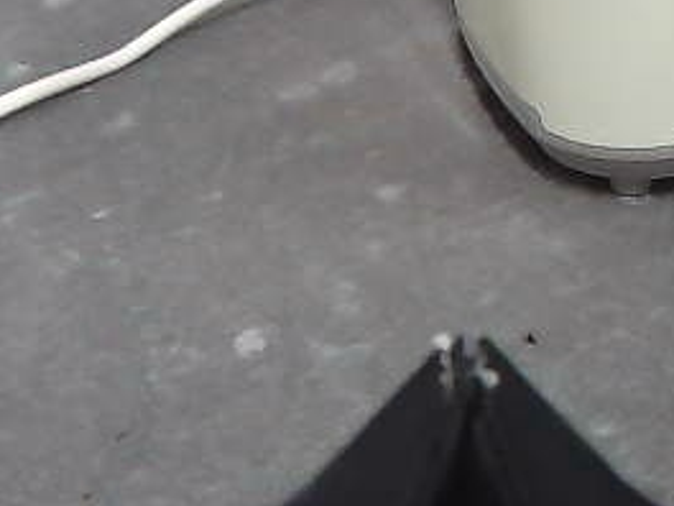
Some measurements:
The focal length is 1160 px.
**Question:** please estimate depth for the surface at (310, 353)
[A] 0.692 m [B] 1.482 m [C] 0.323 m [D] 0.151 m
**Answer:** [C] 0.323 m

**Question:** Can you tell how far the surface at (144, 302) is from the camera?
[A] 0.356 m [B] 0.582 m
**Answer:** [A] 0.356 m

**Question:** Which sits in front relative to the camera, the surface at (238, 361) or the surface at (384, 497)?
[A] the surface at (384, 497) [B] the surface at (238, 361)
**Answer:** [A] the surface at (384, 497)

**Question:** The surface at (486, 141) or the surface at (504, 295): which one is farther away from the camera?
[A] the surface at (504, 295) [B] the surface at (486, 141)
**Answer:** [B] the surface at (486, 141)

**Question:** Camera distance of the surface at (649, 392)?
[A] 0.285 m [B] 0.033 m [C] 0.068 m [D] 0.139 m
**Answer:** [A] 0.285 m

